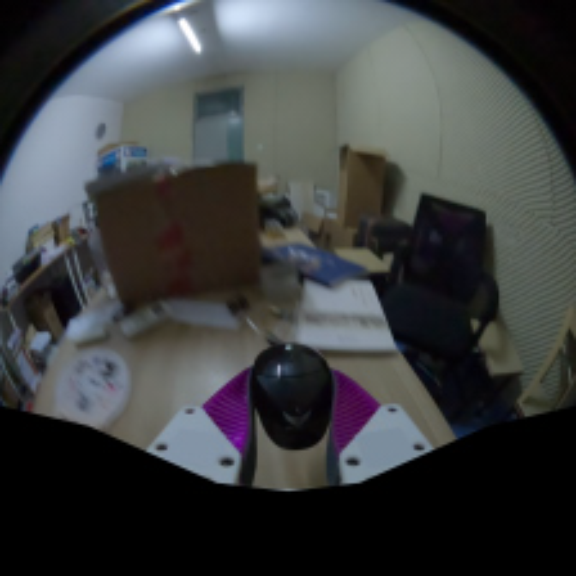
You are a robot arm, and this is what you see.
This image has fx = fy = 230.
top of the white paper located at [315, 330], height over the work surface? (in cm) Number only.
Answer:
1.8
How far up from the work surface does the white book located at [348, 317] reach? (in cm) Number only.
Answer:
1.8
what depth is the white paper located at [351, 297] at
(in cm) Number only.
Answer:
50.6
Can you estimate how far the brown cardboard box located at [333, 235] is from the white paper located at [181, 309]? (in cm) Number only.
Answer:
215.6
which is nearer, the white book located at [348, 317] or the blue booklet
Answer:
white book
